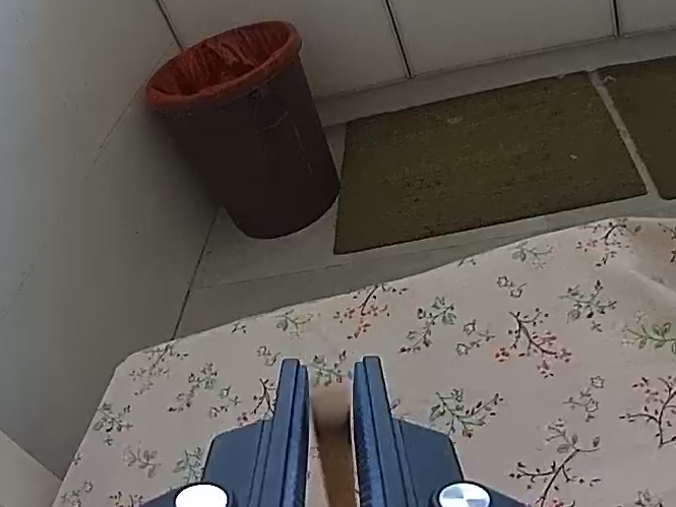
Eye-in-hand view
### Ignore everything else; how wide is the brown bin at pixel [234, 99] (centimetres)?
22cm, roughly.

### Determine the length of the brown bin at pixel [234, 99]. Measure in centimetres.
About 36cm, I think.

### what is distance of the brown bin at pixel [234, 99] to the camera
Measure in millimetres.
Depth: 867mm.

